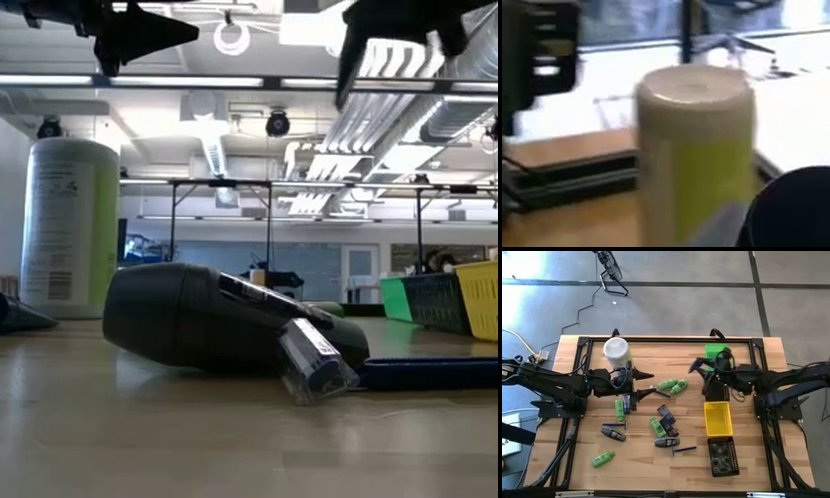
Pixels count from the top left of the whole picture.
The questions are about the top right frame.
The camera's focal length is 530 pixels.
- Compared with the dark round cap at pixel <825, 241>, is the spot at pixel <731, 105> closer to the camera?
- no
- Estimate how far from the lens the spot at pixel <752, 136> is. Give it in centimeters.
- I'd estimate 44.6 cm.
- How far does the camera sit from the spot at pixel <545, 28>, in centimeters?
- Approximately 31.6 cm.
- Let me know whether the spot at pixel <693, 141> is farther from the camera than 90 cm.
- no
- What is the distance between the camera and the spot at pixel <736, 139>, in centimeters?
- Roughly 43.1 cm from the viewpoint.
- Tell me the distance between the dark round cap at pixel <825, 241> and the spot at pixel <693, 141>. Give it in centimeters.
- 33.8 cm
